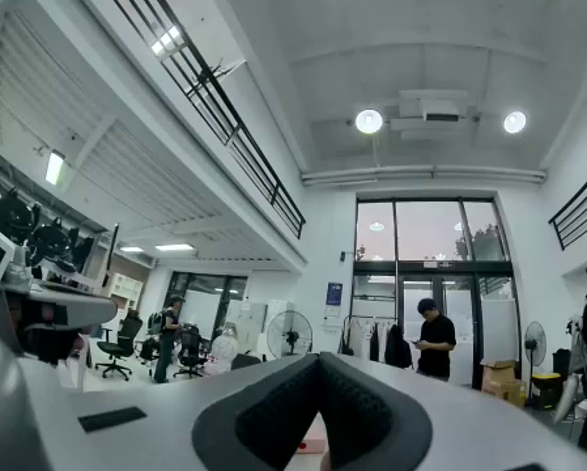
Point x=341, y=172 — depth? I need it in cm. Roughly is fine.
Roughly 449cm.
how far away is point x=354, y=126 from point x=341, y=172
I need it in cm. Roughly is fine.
Roughly 117cm.
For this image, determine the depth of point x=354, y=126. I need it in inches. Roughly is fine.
Roughly 169in.
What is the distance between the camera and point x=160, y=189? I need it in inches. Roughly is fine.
Roughly 103in.
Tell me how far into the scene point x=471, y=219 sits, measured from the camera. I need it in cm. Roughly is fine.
Roughly 350cm.
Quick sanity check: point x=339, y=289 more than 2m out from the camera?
Yes.
